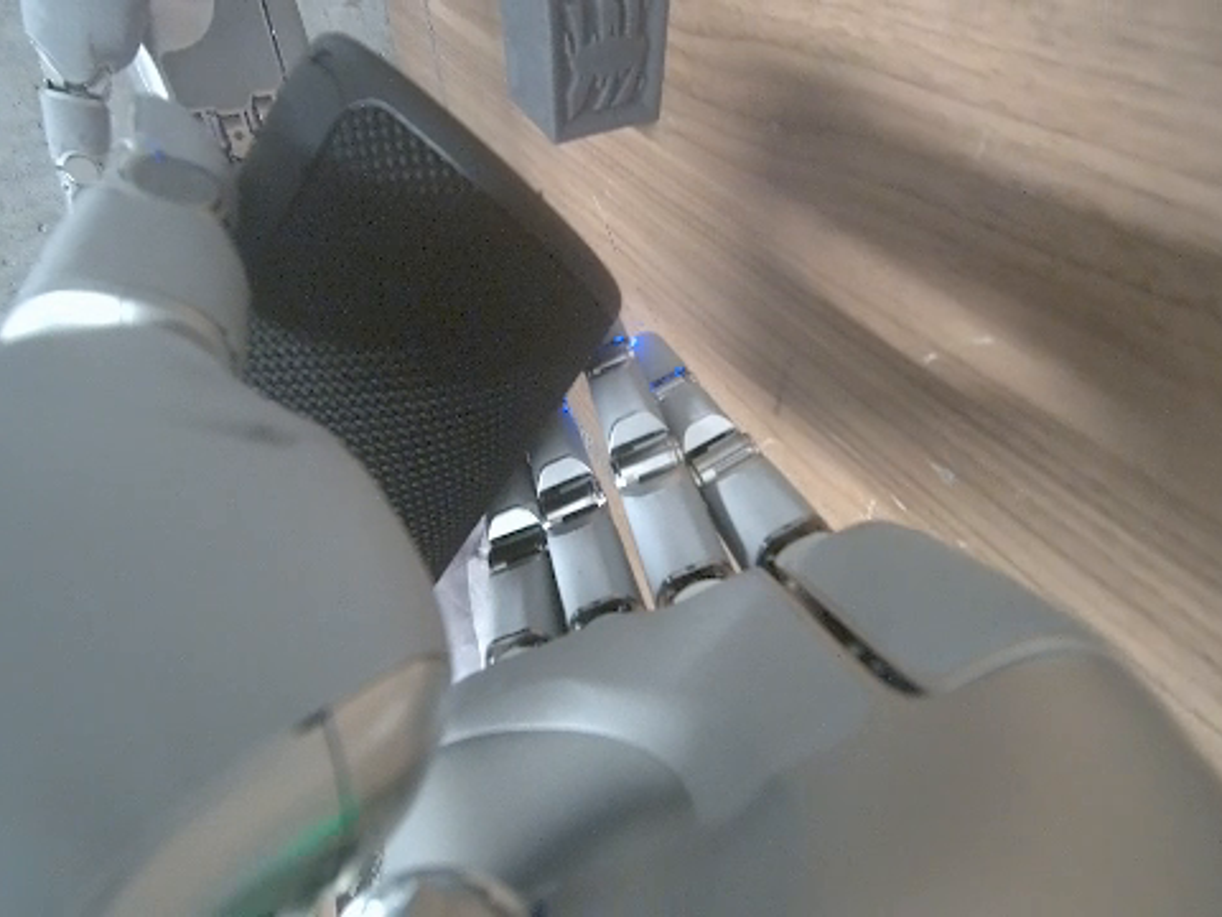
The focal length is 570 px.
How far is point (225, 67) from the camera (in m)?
0.293
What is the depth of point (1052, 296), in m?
0.141
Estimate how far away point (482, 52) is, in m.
0.452
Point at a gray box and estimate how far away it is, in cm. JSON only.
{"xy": [584, 59], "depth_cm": 23.4}
